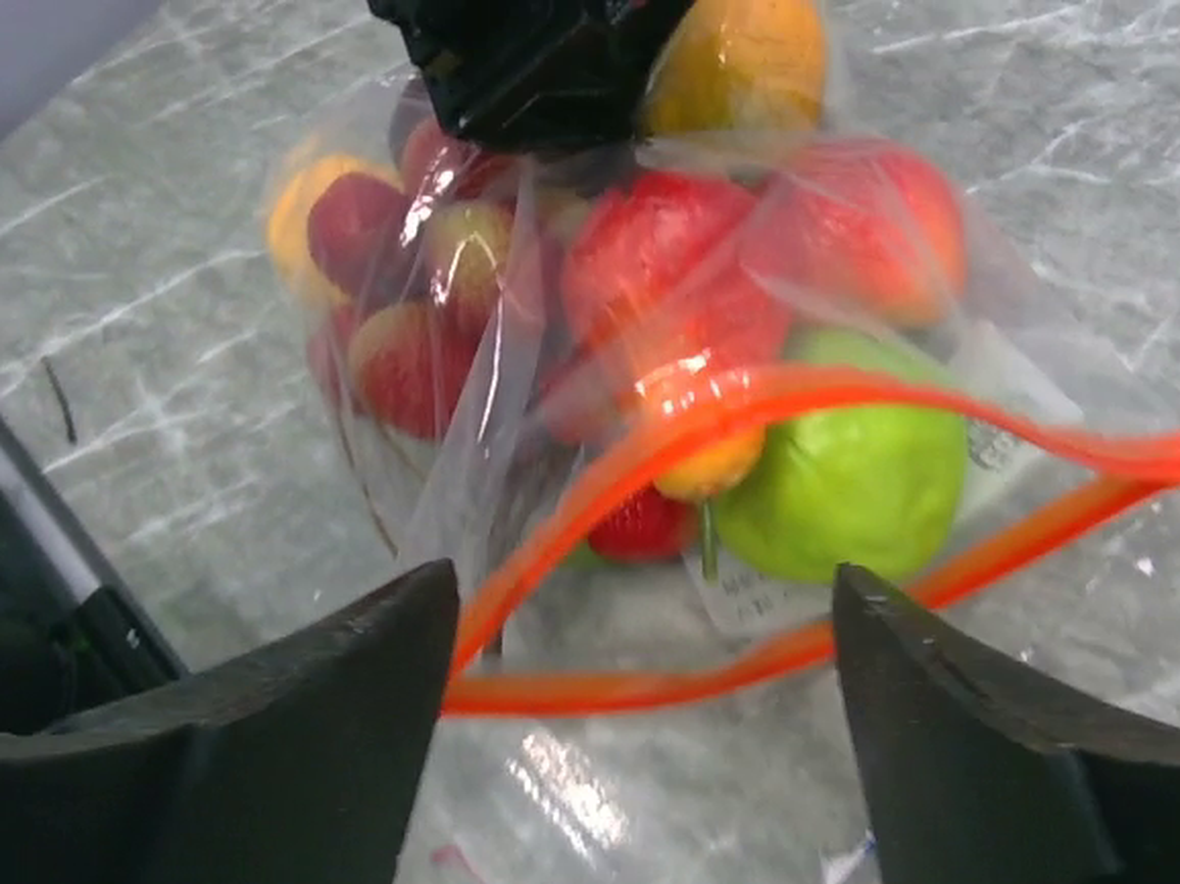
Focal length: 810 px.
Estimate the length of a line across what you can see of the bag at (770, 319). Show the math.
Physical size ≈ 25.9 cm
Edges: (346, 461), (1007, 241)
Size in pixels = √((1007 − 346)² + (461 − 241)²) = 697 px
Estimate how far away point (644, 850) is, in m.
0.254
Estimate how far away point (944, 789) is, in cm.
8.9
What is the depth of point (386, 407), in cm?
23.4
